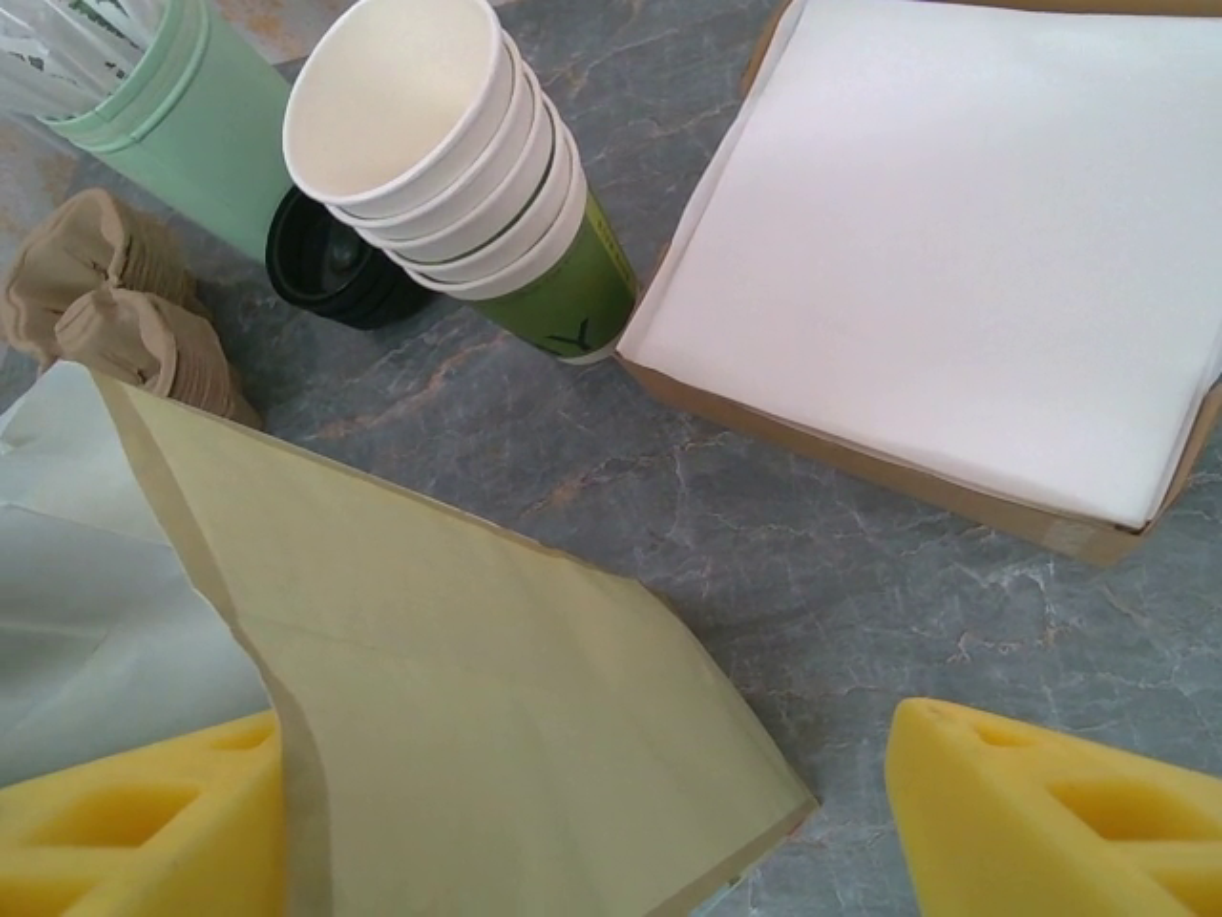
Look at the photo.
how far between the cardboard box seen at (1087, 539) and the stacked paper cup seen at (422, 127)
Around 28.0cm.
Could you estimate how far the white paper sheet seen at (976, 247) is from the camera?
Around 29.0cm.
